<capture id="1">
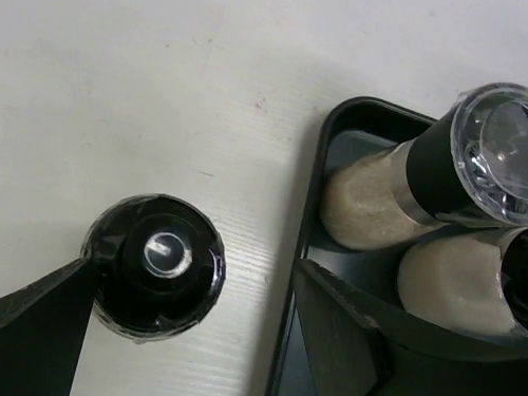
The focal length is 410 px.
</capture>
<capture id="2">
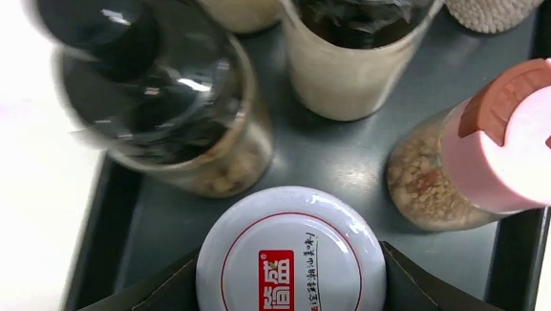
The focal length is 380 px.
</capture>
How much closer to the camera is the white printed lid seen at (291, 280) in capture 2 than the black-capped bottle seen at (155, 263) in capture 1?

35 millimeters

